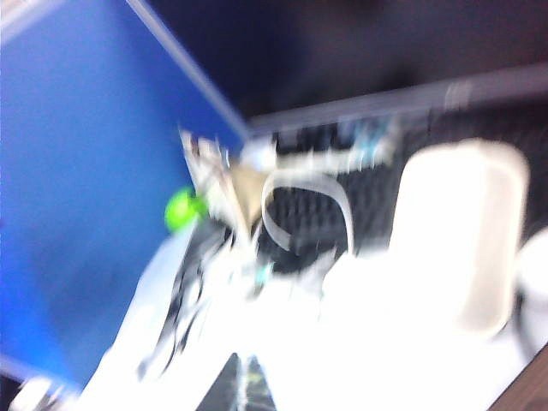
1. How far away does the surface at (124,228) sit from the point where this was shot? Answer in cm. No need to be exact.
Looks like 68cm.
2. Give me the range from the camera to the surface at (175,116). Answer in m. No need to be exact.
0.75m from the camera.
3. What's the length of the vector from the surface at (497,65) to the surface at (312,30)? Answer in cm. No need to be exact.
Around 17cm.
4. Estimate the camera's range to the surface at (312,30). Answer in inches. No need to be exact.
Depth: 16in.
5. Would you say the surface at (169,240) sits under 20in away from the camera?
Nope.
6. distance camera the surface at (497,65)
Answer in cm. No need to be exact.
Roughly 33cm from the viewpoint.
